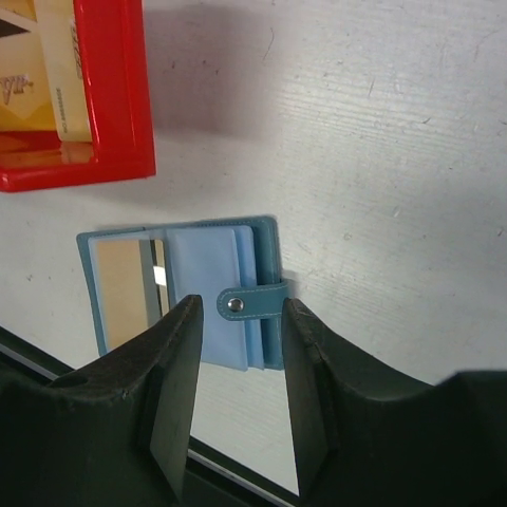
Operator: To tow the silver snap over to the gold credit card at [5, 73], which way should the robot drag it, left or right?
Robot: Left
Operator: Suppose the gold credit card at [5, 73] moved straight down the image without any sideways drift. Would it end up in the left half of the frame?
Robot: Yes
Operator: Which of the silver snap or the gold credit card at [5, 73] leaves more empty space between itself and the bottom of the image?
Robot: The gold credit card
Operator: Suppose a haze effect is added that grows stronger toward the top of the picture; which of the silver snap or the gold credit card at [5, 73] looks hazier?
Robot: The gold credit card
